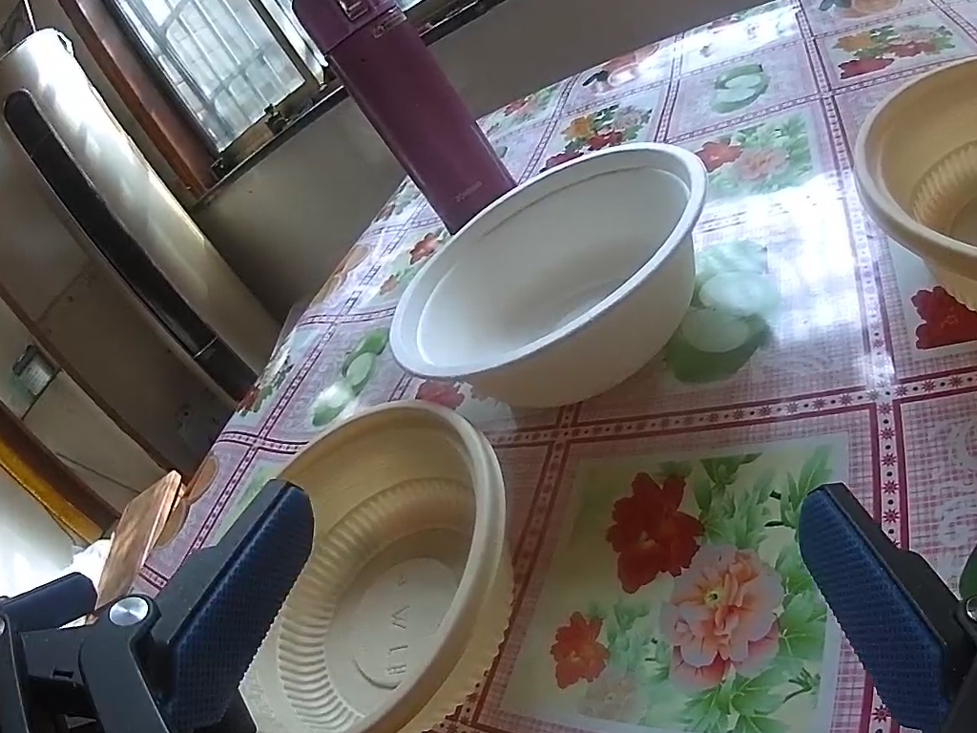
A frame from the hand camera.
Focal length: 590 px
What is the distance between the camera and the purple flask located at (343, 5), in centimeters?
31.7 centimeters
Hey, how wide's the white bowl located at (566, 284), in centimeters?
11.9 centimeters
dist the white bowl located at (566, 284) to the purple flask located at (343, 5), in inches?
9.0 inches
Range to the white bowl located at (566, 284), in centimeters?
30.0 centimeters
